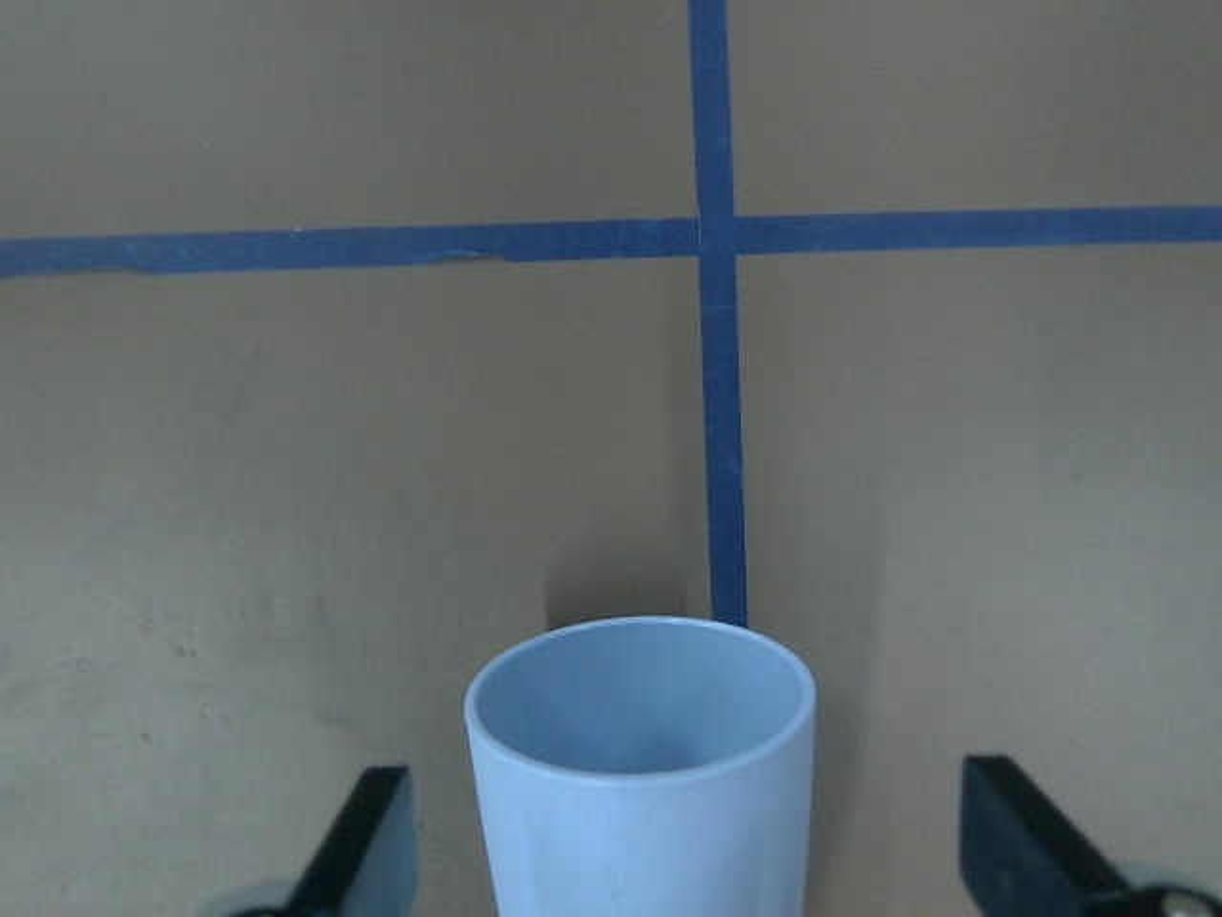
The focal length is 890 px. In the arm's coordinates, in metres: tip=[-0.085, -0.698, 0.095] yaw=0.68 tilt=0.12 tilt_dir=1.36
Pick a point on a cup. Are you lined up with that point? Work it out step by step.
Cup: at (642, 746)
Where the gripper would land: (677, 772)
Gap right in the picture ≈ 0.001 m
Gap up in the picture ≈ -0.019 m, after correcting for the viewing angle (in raw pixels, the point is above the landing spot)
Picture right, in the arm's axes = (cos(yaw), sin(yaw)) = (cos(0.68), sin(0.68)) = (0.778, 0.629)
Picture up, in the arm's axes = (-sin(yaw), cos(yaw)) = (-0.629, 0.778)
Move = gap right · picture right + gap up · picture up = 0.001 · (0.778, 0.629) + (-0.019) · (-0.629, 0.778) = (0.013, -0.014) m
Target = tip + move = (-0.085, -0.698) + (0.013, -0.014) = (-0.072, -0.712) m
Distance to move = √(0.013² + (-0.014)²) = 0.019 m
Lined up (within 0.02 m)? 0.019 < 0.02, so yes
